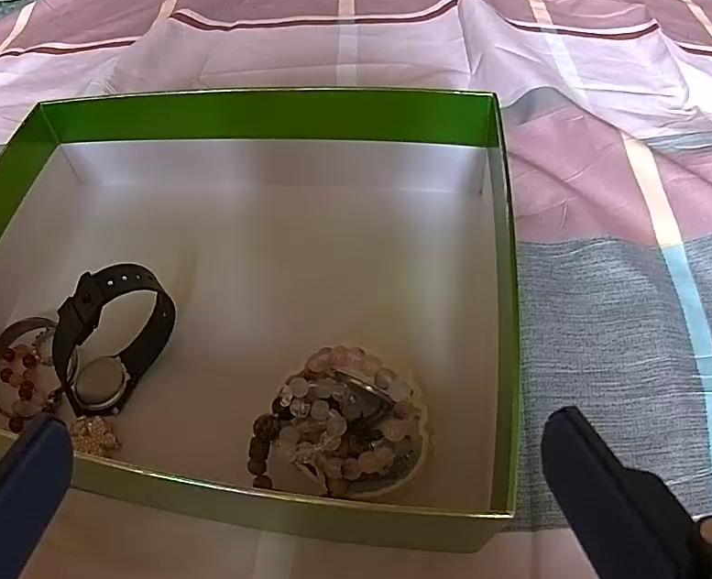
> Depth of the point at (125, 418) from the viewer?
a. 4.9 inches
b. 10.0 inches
b
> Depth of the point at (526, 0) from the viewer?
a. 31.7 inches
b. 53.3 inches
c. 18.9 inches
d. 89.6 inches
c
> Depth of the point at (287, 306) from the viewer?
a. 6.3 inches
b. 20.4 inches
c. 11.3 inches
c
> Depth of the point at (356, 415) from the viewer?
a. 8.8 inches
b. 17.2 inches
a
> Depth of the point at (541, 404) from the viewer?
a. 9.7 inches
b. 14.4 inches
a
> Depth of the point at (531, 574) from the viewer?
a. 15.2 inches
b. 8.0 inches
b
